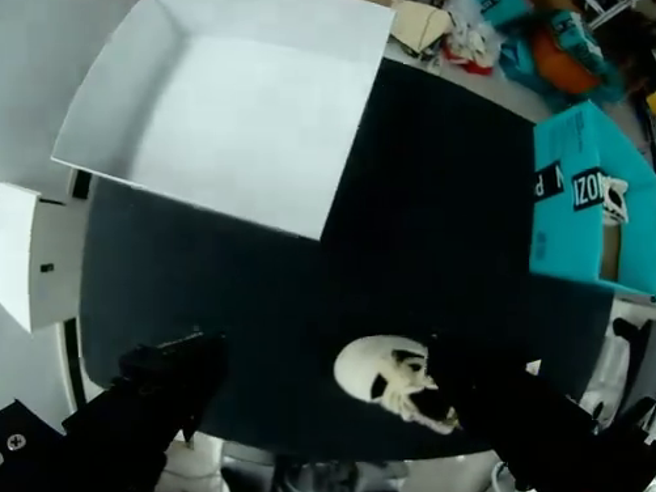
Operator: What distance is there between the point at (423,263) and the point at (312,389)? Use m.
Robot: 0.248
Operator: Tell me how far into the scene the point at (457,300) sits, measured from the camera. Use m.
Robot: 0.388
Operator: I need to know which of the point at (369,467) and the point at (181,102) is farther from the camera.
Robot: point at (369,467)
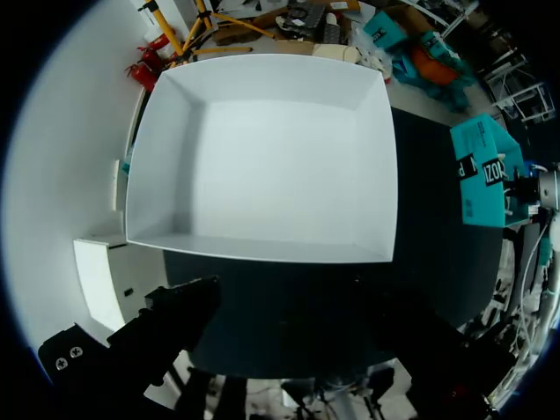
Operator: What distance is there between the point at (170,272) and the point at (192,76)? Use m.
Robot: 0.399
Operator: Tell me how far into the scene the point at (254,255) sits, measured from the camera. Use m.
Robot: 0.219
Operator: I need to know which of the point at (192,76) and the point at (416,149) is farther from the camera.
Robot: point at (416,149)
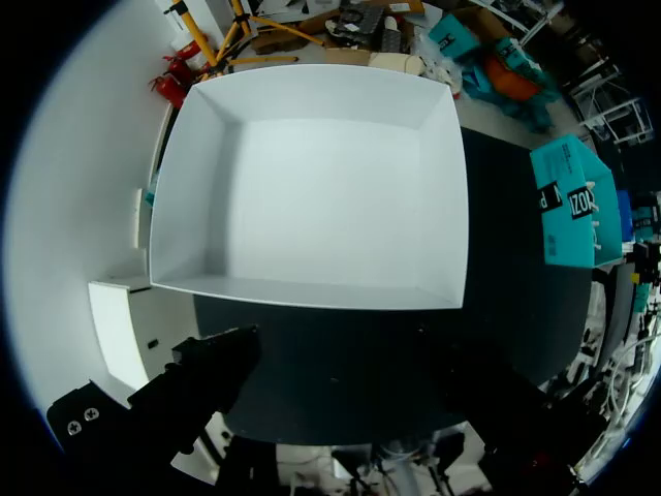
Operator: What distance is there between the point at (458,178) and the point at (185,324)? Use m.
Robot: 1.006
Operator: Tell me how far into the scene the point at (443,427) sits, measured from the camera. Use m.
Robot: 0.354
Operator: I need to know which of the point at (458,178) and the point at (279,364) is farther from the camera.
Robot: point at (279,364)
